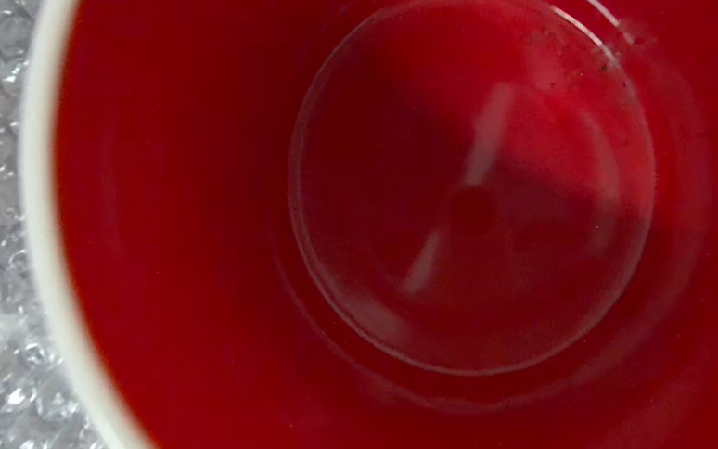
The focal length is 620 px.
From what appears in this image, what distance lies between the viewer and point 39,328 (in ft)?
0.52

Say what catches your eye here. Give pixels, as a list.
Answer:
- mug (479, 155)

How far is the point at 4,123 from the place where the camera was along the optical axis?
0.534ft

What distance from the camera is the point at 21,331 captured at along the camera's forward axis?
0.519ft

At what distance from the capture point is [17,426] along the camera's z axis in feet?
0.52

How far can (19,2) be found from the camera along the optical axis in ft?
0.54

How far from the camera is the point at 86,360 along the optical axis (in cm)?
6.3
